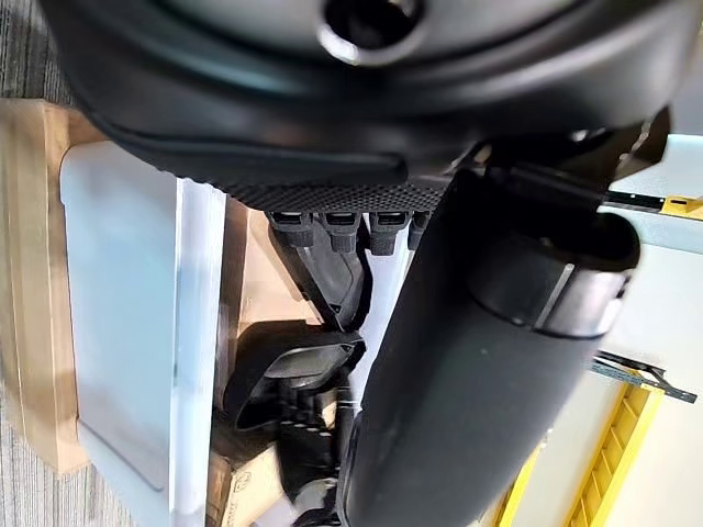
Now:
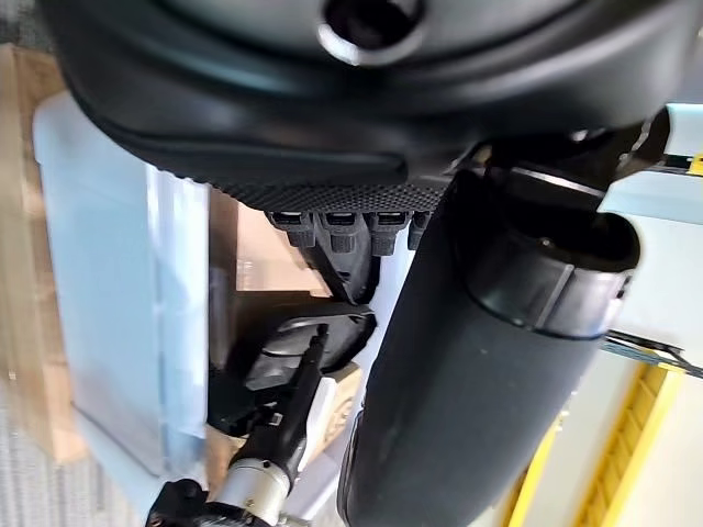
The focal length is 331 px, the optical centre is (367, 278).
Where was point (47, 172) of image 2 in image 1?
[70, 210]
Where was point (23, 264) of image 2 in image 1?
[41, 291]
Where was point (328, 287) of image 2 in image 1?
[322, 316]
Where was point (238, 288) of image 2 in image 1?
[241, 320]
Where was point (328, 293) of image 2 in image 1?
[322, 321]
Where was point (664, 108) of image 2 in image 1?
on the gripper
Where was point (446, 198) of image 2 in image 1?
on the gripper
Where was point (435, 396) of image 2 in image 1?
on the gripper
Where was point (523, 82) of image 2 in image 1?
on the gripper
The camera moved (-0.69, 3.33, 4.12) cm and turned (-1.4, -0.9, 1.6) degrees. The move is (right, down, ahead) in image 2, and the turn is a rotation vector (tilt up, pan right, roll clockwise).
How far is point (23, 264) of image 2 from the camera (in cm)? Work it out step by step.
Same point in image 1: (41, 291)
Lens distortion: small
Corrected for the turn = (41, 291) rotated by (1.4, 0.9, -1.6) degrees = (52, 292)
Parallax in x = 52 - 23 = 29 px
Pixels from centre = 52 - 367 = -315 px
Depth = (focal length * move right - pixels from centre * move ahead) / parallax = (331 * (-0.69) - (-315) * 4.12) / 29 = (-228.39 - (-1297.8)) / 29 = 1069.41 / 29 = 36.9 cm
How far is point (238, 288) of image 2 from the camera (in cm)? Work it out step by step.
Same point in image 1: (241, 320)
Lens distortion: small
Corrected for the turn = (241, 320) rotated by (1.4, 0.9, -1.6) degrees = (248, 315)
Parallax in y = 315 - 288 = 27 px
Pixels from centre = 315 - 278 = 37 px
Depth = (focal length * move down - pixels from centre * move ahead) / parallax = (331 * 3.33 - 37 * 4.12) / 27 = (1102.23 - 152.44) / 27 = 949.79 / 27 = 35.2 cm
